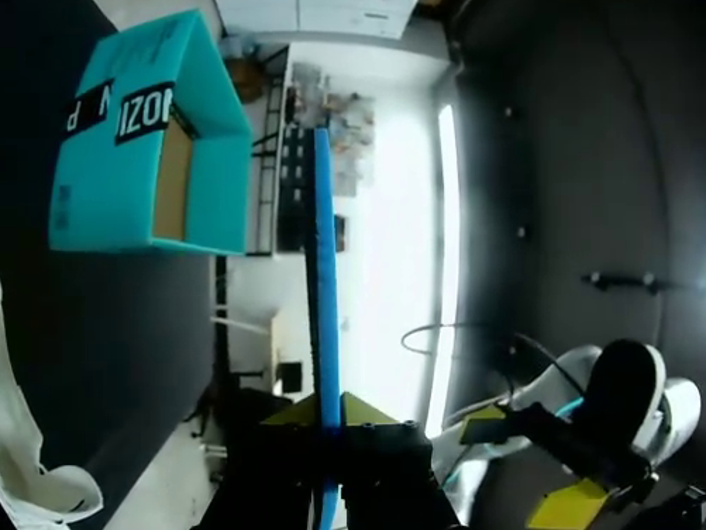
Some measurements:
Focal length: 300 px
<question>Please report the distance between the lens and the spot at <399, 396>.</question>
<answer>Approx. 3213 millimetres.</answer>
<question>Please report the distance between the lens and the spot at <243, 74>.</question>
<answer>Approx. 2428 millimetres.</answer>
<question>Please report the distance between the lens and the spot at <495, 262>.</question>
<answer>Approx. 3011 millimetres.</answer>
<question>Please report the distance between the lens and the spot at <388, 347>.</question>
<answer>Approx. 3190 millimetres.</answer>
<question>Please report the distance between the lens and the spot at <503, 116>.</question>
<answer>Approx. 2945 millimetres.</answer>
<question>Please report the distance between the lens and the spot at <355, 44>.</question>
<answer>Approx. 2568 millimetres.</answer>
